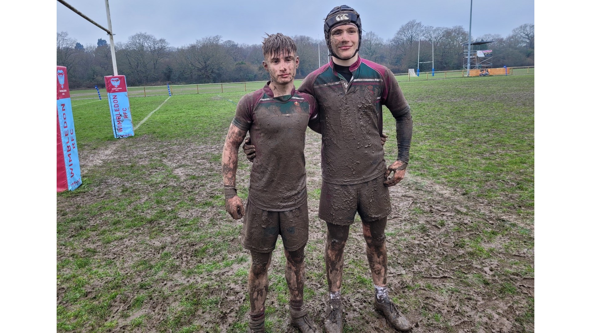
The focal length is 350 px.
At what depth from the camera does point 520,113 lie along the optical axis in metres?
11.5

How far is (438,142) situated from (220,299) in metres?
7.21

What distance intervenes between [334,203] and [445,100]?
16.1 meters

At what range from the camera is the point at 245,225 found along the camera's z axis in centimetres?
246

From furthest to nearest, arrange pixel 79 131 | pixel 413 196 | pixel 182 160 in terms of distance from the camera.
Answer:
pixel 79 131 > pixel 182 160 > pixel 413 196

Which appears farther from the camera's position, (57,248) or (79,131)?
(79,131)

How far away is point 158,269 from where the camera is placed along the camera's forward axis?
140 inches

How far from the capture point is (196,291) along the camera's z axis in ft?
10.3

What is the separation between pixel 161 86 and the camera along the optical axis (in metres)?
46.0

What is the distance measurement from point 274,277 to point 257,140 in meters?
1.63

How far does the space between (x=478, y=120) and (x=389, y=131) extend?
9.86ft

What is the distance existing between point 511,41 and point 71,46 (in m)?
69.6

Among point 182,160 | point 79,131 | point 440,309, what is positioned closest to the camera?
point 440,309

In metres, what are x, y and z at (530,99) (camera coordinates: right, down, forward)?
(10.01, -2.85, 14.70)

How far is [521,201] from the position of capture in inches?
189

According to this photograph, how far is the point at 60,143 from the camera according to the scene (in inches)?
227

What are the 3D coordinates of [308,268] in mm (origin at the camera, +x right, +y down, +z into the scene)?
(129, 1026, 3496)

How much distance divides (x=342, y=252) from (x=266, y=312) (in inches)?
32.4

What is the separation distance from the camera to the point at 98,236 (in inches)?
172

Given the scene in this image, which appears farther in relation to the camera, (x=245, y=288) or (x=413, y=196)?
(x=413, y=196)

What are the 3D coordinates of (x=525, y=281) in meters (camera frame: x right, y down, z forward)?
(2.05, 1.03, 3.09)

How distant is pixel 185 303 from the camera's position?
2.97 metres

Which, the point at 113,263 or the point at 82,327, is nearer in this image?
the point at 82,327
